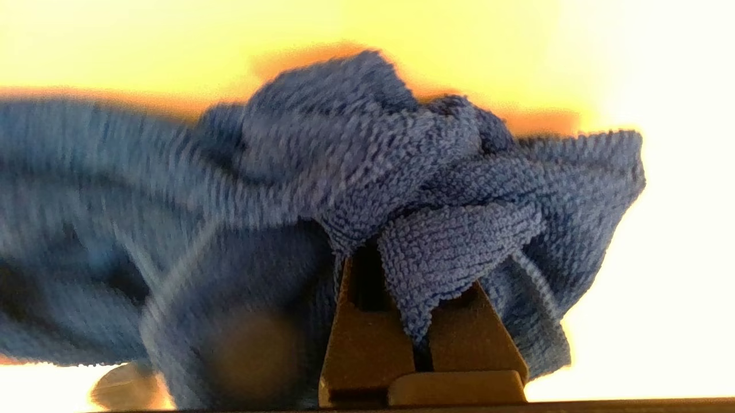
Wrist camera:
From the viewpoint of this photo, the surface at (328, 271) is 4.7 inches away.
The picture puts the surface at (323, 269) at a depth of 4.7 inches.
